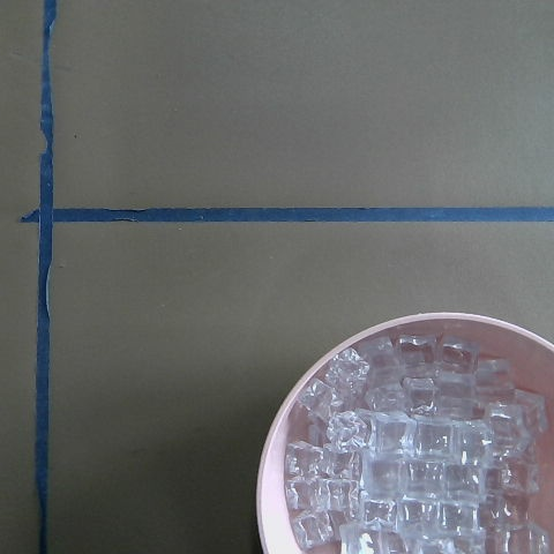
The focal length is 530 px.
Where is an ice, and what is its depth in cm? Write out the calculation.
Pixel: (311, 525)
Endpoints: (294, 534), (329, 522)
Span in pixels = sqrt((329 - 294)^2 + (534 - 522)^2) = 37 px
Real span ≈ 2.3 cm
Distance = focal length * real span / span in pixels = 530 * 2.3 / 37 = 32.9 cm
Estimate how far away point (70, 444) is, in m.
0.390
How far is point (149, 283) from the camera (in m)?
0.388
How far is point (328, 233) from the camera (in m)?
0.383
